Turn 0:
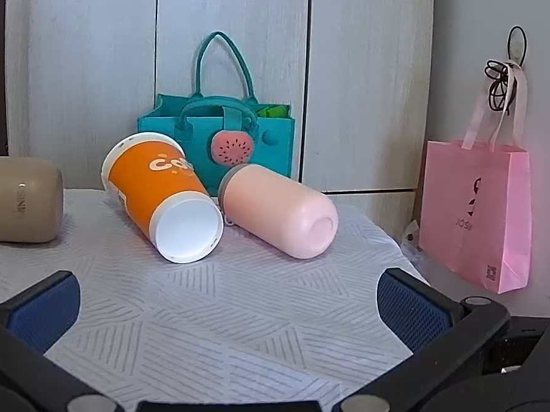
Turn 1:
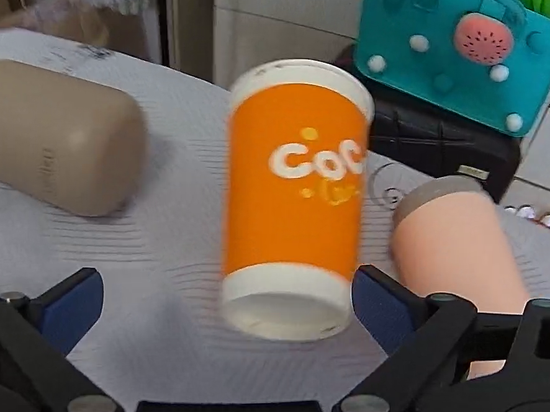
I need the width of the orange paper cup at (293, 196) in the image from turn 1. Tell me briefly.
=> 67mm
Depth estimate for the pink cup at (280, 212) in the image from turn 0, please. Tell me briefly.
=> I'd say 385mm.
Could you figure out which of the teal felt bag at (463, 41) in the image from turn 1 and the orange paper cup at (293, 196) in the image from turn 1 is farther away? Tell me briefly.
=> The teal felt bag is the farther one.
